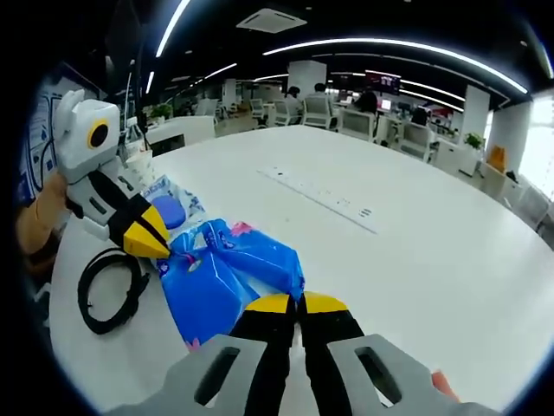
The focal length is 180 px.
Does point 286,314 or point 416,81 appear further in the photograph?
point 416,81

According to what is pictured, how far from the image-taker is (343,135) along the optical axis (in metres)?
0.83

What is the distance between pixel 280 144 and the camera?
0.62m

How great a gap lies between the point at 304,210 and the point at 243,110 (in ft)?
18.63

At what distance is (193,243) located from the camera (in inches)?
5.80

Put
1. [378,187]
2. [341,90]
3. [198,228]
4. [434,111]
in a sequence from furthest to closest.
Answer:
[434,111] > [341,90] > [378,187] > [198,228]

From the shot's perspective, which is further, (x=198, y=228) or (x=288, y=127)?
(x=288, y=127)

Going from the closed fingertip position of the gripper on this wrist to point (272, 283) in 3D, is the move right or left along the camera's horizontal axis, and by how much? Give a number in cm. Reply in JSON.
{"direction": "left", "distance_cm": 2.8}

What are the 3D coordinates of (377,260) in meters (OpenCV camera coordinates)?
(0.108, 0.065, 0.215)

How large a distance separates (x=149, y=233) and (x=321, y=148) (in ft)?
1.88

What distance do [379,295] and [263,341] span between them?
6.28 inches

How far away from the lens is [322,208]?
307 millimetres

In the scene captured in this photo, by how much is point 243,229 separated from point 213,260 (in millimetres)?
46

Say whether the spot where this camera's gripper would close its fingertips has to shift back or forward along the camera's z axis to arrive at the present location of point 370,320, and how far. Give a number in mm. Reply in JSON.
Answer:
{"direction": "forward", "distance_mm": 22}

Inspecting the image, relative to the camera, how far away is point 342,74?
2.91m

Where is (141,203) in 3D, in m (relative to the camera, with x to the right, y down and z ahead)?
(-0.159, -0.008, 0.140)

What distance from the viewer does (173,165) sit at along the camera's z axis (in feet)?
1.49

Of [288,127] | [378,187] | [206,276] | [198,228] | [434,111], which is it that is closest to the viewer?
[206,276]

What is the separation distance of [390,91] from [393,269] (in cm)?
350.9

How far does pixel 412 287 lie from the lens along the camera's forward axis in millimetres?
177

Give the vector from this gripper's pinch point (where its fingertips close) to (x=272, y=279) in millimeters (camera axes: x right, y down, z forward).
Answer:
(-28, -4, 2)

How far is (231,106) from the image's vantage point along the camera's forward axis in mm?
4728

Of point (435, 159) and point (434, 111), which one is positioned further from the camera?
point (434, 111)

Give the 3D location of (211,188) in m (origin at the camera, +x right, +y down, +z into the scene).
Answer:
(-0.169, -0.045, 0.343)

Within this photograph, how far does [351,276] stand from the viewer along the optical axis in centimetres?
19.6

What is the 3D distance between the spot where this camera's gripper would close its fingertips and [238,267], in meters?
0.06

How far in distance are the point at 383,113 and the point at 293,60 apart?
3433 mm
